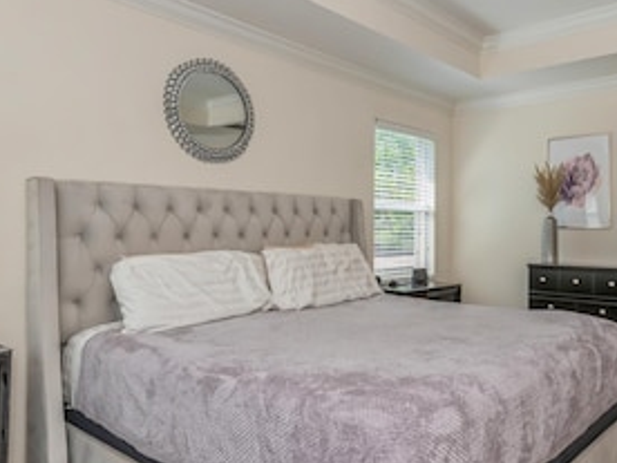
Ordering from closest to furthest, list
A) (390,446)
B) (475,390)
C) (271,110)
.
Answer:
(390,446)
(475,390)
(271,110)

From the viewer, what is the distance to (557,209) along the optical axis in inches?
178

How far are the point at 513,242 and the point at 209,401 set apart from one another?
3.78m

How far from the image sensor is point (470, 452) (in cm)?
139

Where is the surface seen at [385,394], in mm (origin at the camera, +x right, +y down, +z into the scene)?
(238, 478, 1526)

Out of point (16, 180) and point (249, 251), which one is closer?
point (16, 180)

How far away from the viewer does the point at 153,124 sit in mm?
3336

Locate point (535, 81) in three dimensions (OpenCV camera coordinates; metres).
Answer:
(1.96, -1.26, 4.39)

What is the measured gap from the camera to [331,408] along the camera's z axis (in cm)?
150

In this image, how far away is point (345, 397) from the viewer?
153 centimetres

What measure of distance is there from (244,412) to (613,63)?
12.4 ft

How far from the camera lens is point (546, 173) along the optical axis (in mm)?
4576

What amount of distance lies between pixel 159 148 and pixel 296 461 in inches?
91.2

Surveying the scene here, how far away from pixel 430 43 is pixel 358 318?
221 centimetres

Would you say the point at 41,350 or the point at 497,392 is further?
the point at 41,350

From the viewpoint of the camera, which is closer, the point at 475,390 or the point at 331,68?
the point at 475,390

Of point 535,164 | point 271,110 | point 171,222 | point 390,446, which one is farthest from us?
point 535,164

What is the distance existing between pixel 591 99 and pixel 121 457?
4.29m

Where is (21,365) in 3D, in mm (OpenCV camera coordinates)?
(-1367, 678, 2899)

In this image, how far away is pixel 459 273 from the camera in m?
5.30

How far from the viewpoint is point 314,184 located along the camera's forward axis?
4164 millimetres

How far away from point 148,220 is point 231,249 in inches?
22.0

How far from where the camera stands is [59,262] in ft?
9.44
